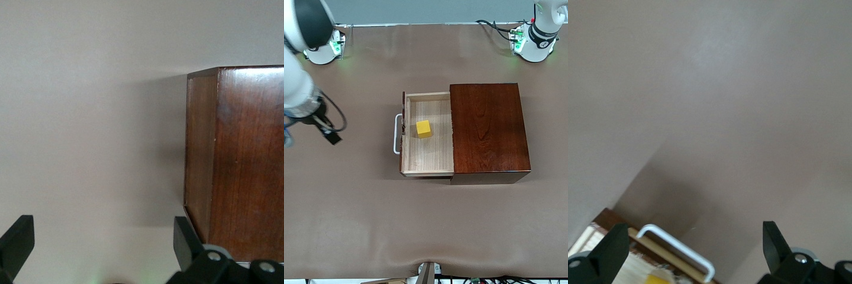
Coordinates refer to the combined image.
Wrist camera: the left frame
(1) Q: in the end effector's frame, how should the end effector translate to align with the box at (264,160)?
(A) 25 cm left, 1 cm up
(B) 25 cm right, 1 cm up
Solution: B
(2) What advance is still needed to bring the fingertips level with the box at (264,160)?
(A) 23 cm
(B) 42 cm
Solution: A
